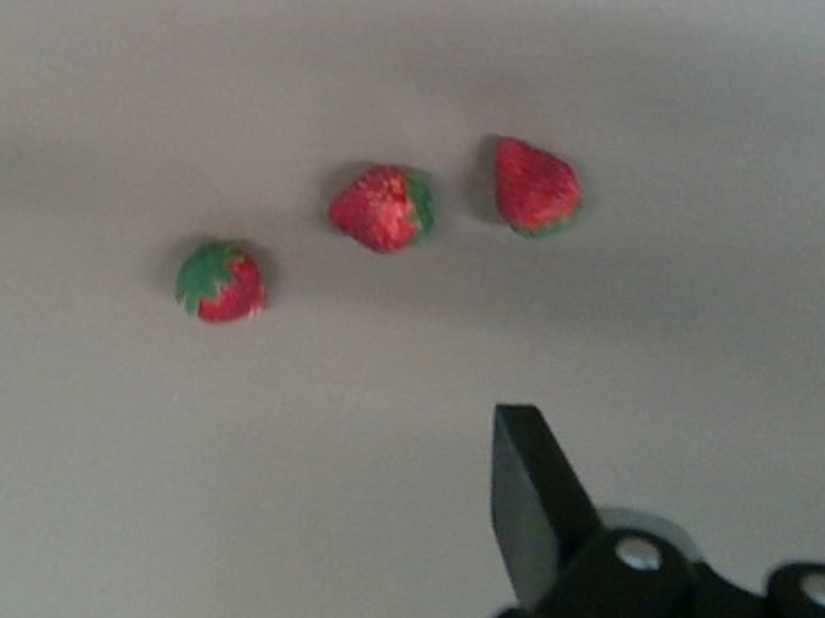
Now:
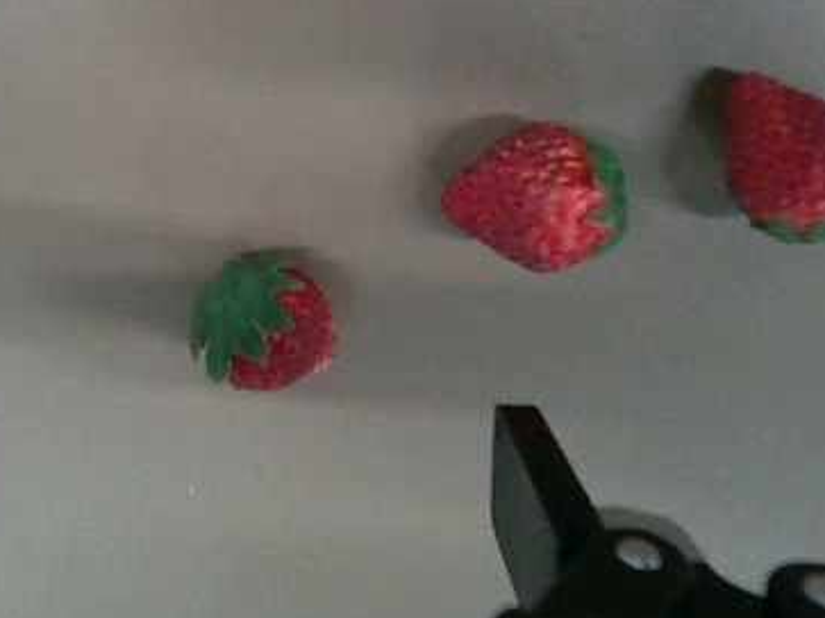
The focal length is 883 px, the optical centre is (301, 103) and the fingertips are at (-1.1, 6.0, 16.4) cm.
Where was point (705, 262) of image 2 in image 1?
[477, 247]
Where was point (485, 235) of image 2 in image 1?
[350, 231]
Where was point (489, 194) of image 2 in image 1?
[351, 207]
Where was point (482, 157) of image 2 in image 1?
[351, 186]
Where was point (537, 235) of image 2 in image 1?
[376, 231]
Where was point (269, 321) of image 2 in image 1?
[223, 281]
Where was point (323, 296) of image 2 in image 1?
[256, 267]
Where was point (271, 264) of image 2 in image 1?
[225, 248]
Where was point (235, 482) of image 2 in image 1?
[202, 388]
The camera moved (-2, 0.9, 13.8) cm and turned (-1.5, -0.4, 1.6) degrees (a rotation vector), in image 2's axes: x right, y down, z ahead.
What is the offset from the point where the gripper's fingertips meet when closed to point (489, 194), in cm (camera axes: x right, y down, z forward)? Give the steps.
In image 1: (351, 207)
Lens distortion: small
With the camera's turn undone = (351, 207) rotated by (1.5, 0.4, -1.6) degrees = (360, 182)
Shift in x = 360 − 489 = -129 px
Pixels from centre = 360 − 301 = 59 px
Depth = (focal length × move right − pixels from centre × move ahead) ÷ shift = (883 × (-2) − 59 × 13.8) ÷ (-129) = (-1766 − 814.2) ÷ (-129) = -2580.2 ÷ (-129) = 20.0 cm
Right of the camera = (x − centre x) × depth ÷ focal length = (489 − 301) × 20.0 ÷ 883 = 4.3 cm
Down from the camera = (y − centre y) × depth ÷ focal length = (194 − 103) × 20.0 ÷ 883 = 2.1 cm
From the fingertips = (right, down, depth) − fingertips = (4.3, 2.1, 20.0) − (-1.1, 6.0, 16.4) = (5.4, -3.9, 3.6) cm
If I closed now, would that point be between the fingertips? no
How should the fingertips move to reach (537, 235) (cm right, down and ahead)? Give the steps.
In image 1: (376, 231)
Lens distortion: small
With the camera's turn undone = (376, 231) rotated by (1.5, 0.4, -1.6) degrees = (385, 205)
Shift in x = 385 − 537 = -152 px
Pixels from centre = 385 − 301 = 84 px
Depth = (focal length × move right − pixels from centre × move ahead) ÷ shift = (883 × (-2) − 84 × 13.8) ÷ (-152) = (-1766 − 1159.2) ÷ (-152) = -2925.2 ÷ (-152) = 19.2 cm
Right of the camera = (x − centre x) × depth ÷ focal length = (537 − 301) × 19.2 ÷ 883 = 5.1 cm
Down from the camera = (y − centre y) × depth ÷ focal length = (235 − 103) × 19.2 ÷ 883 = 2.9 cm
From the fingertips = (right, down, depth) − fingertips = (5.1, 2.9, 19.2) − (-1.1, 6.0, 16.4) = (6.2, -3.1, 2.8) cm
If I closed now, would that point be between the fingertips? no
